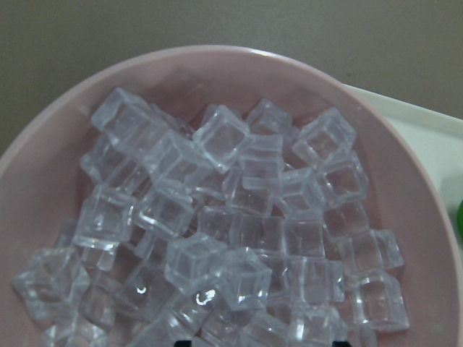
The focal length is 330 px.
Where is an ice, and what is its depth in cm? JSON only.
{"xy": [193, 258], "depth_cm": 16.3}
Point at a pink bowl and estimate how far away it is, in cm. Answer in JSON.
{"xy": [44, 186], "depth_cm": 14.6}
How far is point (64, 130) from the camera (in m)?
0.14
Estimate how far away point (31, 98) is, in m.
0.23
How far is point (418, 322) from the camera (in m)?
0.17
